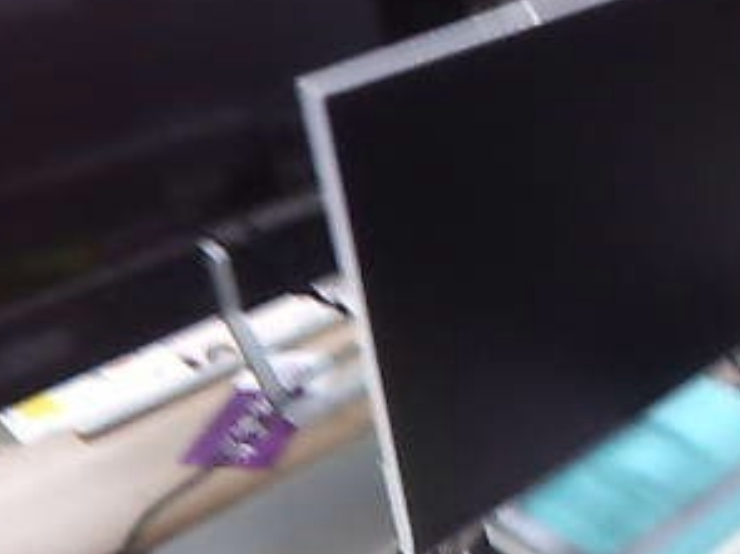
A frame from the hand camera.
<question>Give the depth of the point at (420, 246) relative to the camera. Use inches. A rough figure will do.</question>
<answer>approx. 26 in</answer>
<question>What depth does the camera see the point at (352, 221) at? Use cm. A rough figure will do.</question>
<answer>approx. 62 cm</answer>
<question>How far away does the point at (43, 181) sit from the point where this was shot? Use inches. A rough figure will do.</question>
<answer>approx. 33 in</answer>
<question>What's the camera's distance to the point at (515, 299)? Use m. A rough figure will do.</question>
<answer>approx. 0.71 m</answer>
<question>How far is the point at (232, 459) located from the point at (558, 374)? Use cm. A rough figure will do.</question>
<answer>approx. 30 cm</answer>
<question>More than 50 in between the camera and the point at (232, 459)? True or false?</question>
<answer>false</answer>
